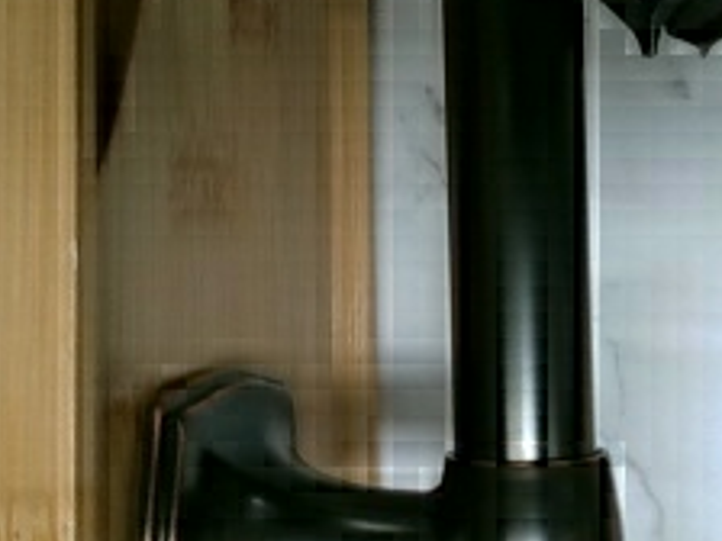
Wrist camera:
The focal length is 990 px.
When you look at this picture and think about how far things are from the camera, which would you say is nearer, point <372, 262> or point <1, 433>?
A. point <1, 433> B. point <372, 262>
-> A
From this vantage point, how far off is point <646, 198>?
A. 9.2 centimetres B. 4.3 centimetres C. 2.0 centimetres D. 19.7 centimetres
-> D
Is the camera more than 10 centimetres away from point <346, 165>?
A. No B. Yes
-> B
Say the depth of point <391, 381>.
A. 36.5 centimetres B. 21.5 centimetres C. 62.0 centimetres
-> B
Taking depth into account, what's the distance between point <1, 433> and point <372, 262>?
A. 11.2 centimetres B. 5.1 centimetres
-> A
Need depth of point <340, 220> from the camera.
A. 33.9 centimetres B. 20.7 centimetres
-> B
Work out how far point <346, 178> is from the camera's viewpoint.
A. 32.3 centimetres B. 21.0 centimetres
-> B
